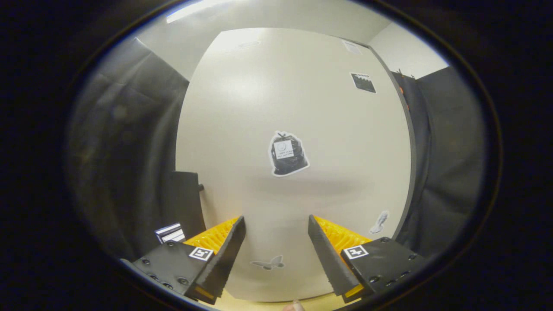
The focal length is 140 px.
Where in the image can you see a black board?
(363, 82)

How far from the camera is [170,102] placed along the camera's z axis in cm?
61.8

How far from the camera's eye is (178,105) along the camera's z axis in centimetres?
68.8

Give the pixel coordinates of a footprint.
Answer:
[379,221]

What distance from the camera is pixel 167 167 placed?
605 millimetres

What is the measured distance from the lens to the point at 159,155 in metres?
0.559

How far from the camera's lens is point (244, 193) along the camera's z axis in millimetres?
159

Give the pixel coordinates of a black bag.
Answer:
(287,154)

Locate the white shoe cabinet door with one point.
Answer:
(268, 95)

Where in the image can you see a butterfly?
(270, 266)

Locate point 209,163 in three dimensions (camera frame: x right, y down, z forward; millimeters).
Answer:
(-89, 3, 162)

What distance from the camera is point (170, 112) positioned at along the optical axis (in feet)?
2.050

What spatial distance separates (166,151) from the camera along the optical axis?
0.610 metres

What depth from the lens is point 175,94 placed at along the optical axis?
648 millimetres

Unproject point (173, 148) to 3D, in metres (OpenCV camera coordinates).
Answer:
(-0.633, -0.087, 0.664)
